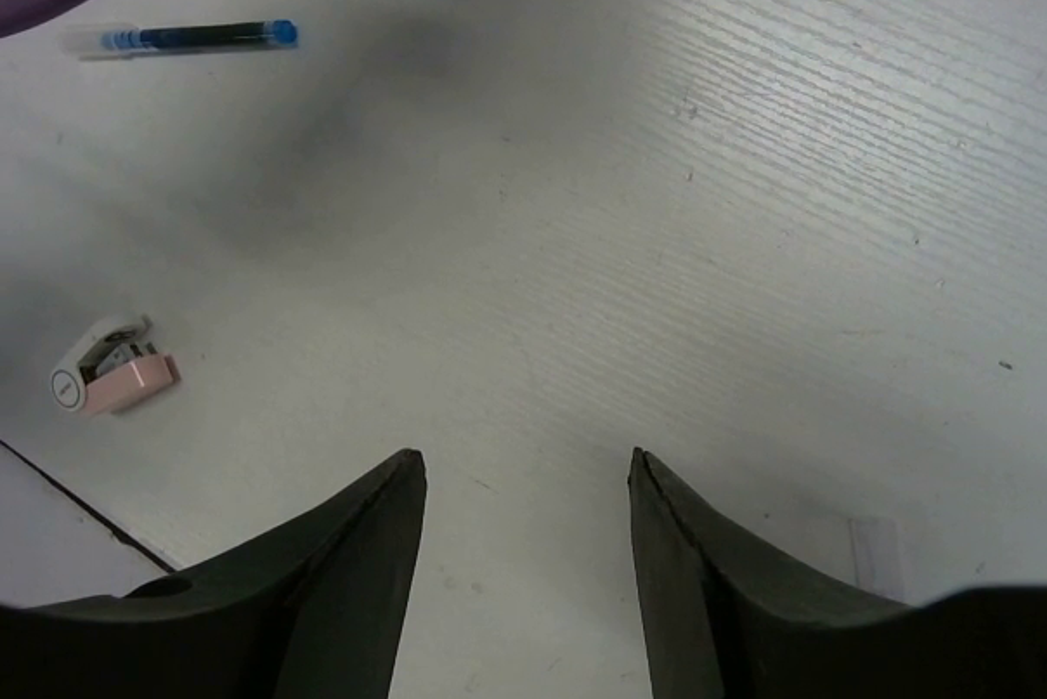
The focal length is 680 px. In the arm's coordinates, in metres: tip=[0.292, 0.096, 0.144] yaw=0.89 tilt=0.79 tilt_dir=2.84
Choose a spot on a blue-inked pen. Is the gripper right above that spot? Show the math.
Blue-inked pen: at (182, 37)
Spot straight below the gripper: (658, 381)
Error right in the picture ≈ -0.231 m
Error up in the picture ≈ 0.152 m
Picture right, in the arm's axes = (cos(yaw), sin(yaw)) = (cos(0.89), sin(0.89)) = (0.629, 0.777)
Picture up, in the arm's axes = (-sin(yaw), cos(yaw)) = (-0.777, 0.629)
Move = error right × picture right + error up × picture up = -0.231 × (0.629, 0.777) + 0.152 × (-0.777, 0.629) = (-0.263, -0.084) m
Goal = tip + move = (0.292, 0.096) + (-0.263, -0.084) = (0.029, 0.012) m
Length of the move = √((-0.263)² + (-0.084)²) = 0.276 m
Lined up (within 0.02 m)? 0.276 ≥ 0.02, so no
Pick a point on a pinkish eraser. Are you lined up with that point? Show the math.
Pinkish eraser: at (111, 380)
Spot straight below the gripper: (658, 381)
Error right in the picture ≈ -0.284 m
Error up in the picture ≈ -0.014 m
Picture right, in the arm's axes = (cos(yaw), sin(yaw)) = (cos(0.89), sin(0.89)) = (0.629, 0.777)
Picture up, in the arm's axes = (-sin(yaw), cos(yaw)) = (-0.777, 0.629)
Move = error right × picture right + error up × picture up = -0.284 × (0.629, 0.777) + (-0.014) × (-0.777, 0.629) = (-0.168, -0.229) m
Goal = tip + move = (0.292, 0.096) + (-0.168, -0.229) = (0.124, -0.133) m
Length of the move = √((-0.168)² + (-0.229)²) = 0.284 m
Lined up (within 0.02 m)? 0.284 ≥ 0.02, so no
